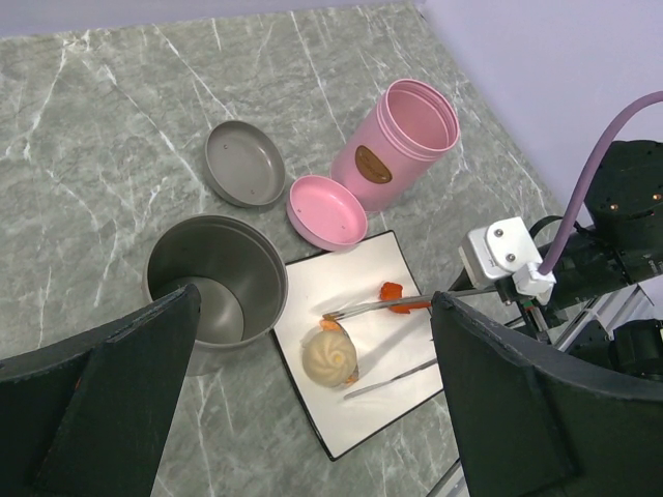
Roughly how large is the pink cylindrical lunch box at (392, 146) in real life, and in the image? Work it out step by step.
Actual size: about 16.5 cm
Edges: (351, 190), (441, 95)
Size in the image = sqrt((441 - 351)^2 + (190 - 95)^2) = 131 px
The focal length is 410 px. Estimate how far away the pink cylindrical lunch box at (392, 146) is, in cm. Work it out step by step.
Depth = focal length * actual size / size in the image = 410 * 16.5 / 131 = 51.6 cm
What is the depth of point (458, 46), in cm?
88.1
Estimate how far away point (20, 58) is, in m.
0.46
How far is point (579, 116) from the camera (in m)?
0.76
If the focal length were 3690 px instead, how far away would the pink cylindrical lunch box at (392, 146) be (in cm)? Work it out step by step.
Depth = focal length * actual size / size in the image = 3690 * 16.5 / 131 = 464.8 cm
